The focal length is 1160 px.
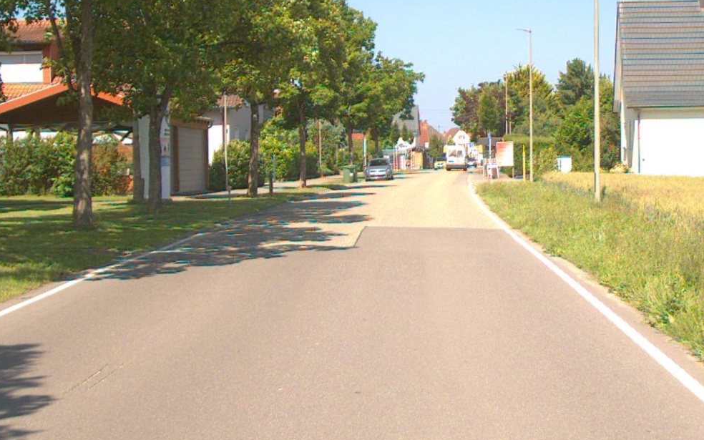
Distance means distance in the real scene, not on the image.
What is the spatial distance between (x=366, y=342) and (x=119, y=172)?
3635cm

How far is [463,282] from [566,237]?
18.6ft

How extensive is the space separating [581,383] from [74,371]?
370cm

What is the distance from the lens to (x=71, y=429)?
688 cm

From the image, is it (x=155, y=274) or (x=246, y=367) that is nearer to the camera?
(x=246, y=367)

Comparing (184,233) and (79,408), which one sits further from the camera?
(184,233)

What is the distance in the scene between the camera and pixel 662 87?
62.1m

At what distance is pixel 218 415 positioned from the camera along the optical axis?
7.17 metres

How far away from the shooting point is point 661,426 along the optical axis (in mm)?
6498

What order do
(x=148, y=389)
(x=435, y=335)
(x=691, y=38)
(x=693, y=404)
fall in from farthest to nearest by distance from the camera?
(x=691, y=38) > (x=435, y=335) > (x=148, y=389) > (x=693, y=404)

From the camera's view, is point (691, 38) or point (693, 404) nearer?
point (693, 404)

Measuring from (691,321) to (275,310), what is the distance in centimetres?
413

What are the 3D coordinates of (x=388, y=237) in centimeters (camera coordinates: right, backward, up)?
(67, -2114, -31)

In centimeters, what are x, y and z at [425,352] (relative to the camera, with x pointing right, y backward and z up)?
(58, -912, -99)

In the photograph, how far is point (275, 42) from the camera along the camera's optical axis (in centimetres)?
3054

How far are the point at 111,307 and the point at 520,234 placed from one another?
38.3 ft

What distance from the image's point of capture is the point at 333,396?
24.5ft

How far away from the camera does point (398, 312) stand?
11.3 metres

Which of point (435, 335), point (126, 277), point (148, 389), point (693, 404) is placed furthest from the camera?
point (126, 277)

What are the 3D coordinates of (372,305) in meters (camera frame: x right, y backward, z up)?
(0.21, -11.80, -0.82)

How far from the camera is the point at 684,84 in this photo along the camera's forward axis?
2439 inches

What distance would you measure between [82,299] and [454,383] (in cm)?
649

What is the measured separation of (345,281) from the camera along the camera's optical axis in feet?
45.9
